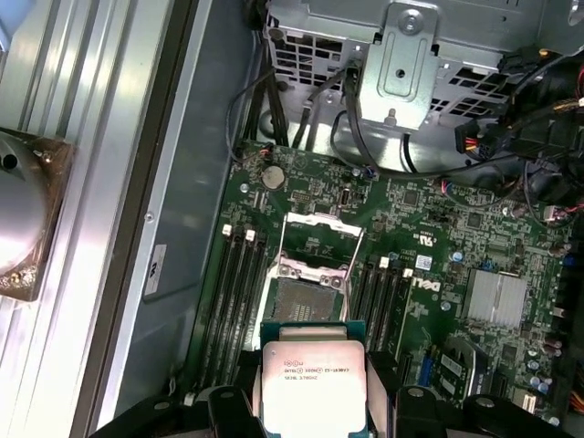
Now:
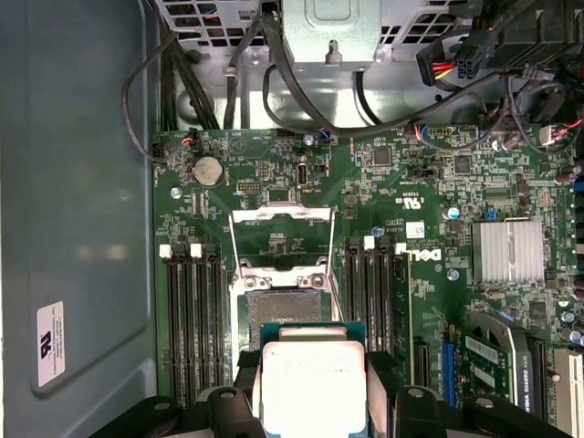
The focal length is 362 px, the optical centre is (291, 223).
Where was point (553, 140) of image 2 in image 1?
[554, 218]
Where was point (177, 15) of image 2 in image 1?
[281, 58]
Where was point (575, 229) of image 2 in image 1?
[556, 295]
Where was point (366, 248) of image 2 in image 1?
[380, 266]
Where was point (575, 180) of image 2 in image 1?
[565, 254]
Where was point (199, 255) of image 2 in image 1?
[251, 240]
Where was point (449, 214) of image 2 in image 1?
[453, 257]
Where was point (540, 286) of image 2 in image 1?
[516, 333]
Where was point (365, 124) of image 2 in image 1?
[403, 170]
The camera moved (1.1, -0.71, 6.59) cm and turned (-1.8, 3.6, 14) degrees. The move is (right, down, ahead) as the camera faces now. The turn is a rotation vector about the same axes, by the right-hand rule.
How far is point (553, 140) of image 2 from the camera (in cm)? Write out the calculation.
In image 1: (554, 218)
Lens distortion: small
Corrected for the turn = (554, 218) rotated by (1.8, -3.6, -14) degrees = (512, 149)
Parallax in x = 512 - 553 = -41 px
Pixels from centre = 512 - 291 = 221 px
Depth = (focal length × move right - pixels from centre × move ahead) / parallax = (362 × 1.1 - 221 × 6.59) / (-41) = (398.2 - 1456.39) / (-41) = -1058.19 / (-41) = 25.8 cm
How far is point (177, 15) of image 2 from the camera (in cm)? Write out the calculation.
In image 1: (281, 58)
Lens distortion: small
Corrected for the turn = (281, 58) rotated by (1.8, -3.6, -14) degrees = (216, 53)
Parallax in x = 216 - 177 = 39 px
Pixels from centre = 216 - 291 = -75 px
Depth = (focal length × move right - pixels from centre × move ahead) / parallax = (362 × 1.1 - (-75) × 6.59) / 39 = (398.2 - (-494.25)) / 39 = 892.45 / 39 = 22.9 cm
